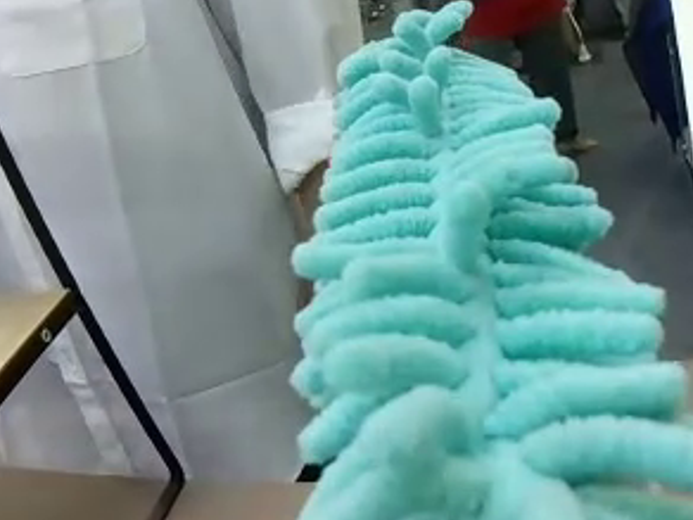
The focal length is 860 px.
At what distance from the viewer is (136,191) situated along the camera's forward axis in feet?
2.176

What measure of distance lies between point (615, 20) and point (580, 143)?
0.928 metres

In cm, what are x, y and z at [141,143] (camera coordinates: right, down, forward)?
(-16.0, -8.7, 64.6)

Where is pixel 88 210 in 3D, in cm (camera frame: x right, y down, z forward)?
(-21.0, -3.8, 67.5)

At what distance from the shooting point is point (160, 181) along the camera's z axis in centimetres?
66.1

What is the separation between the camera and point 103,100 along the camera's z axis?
0.633m

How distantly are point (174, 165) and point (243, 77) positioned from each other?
91 mm

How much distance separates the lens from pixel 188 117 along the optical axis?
25.60 inches

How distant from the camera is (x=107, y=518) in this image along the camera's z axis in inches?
22.10

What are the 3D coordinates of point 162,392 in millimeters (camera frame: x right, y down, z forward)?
(-163, 118, 742)

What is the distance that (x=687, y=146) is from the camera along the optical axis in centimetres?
227.3

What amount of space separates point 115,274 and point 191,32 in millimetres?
207

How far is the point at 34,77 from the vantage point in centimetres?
63.3

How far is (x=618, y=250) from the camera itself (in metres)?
2.062

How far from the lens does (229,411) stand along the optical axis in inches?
29.79
